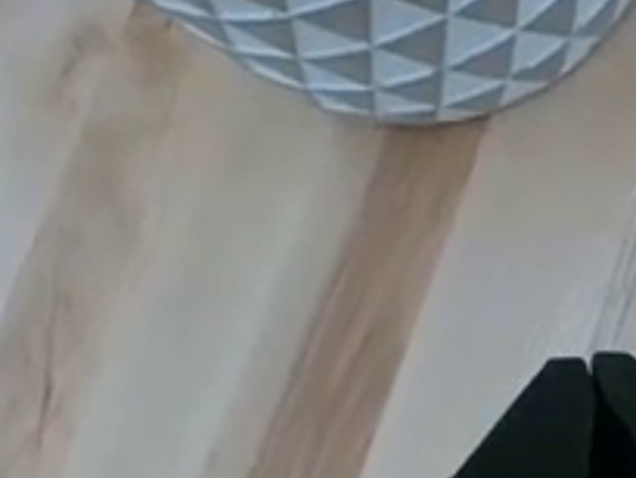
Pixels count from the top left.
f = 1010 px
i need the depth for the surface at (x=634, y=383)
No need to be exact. About 9 cm.
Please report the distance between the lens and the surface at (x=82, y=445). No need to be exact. About 29 cm.
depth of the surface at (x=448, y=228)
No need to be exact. About 25 cm.
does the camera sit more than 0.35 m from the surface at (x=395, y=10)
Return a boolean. False
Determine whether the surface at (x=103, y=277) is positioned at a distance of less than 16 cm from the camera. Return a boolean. False
